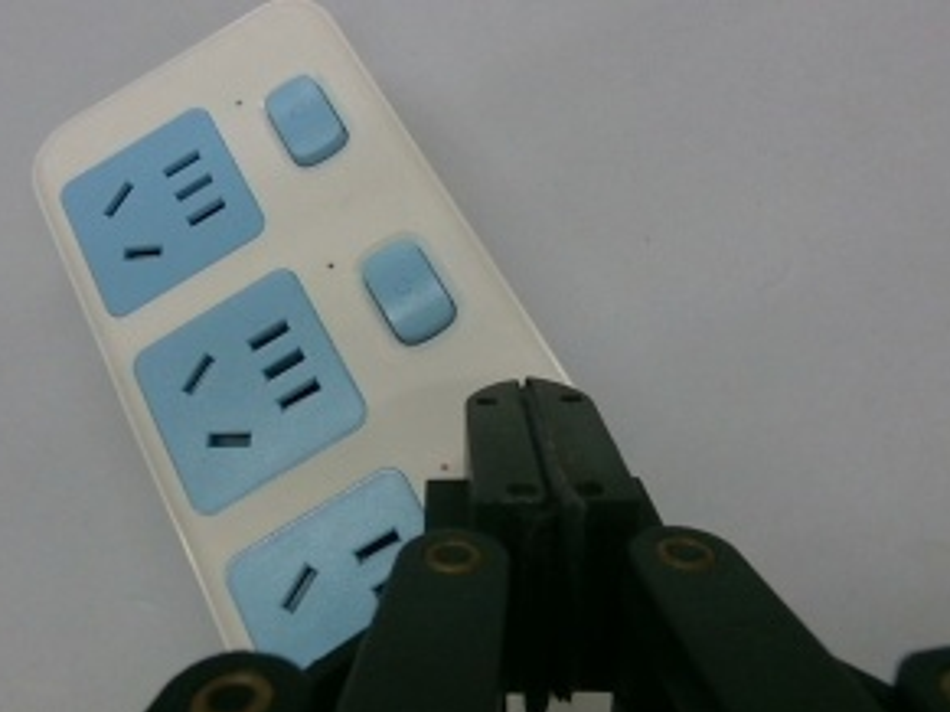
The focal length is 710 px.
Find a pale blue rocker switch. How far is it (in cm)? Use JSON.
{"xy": [406, 292], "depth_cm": 12.3}
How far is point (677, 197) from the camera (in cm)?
15.4
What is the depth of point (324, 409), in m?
0.121
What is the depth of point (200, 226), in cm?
13.4
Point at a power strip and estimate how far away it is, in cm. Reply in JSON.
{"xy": [266, 344], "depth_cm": 12.5}
